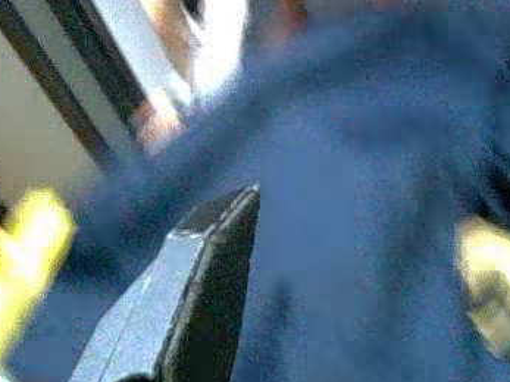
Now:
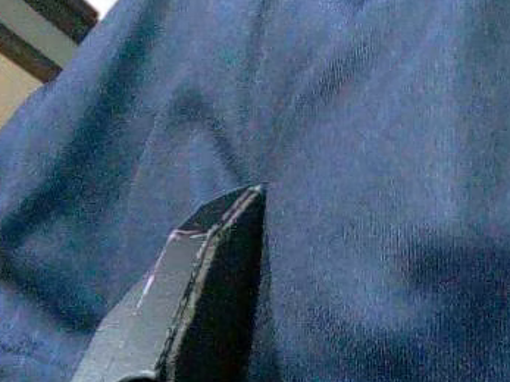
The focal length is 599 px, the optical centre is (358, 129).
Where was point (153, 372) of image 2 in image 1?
on the gripper
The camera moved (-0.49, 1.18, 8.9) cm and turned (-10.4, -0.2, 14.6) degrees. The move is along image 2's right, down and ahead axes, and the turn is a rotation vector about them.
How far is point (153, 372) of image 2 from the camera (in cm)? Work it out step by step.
Match in image 1: it moves with the camera, so can't triangulate
Depth by eye: about 6.8 cm
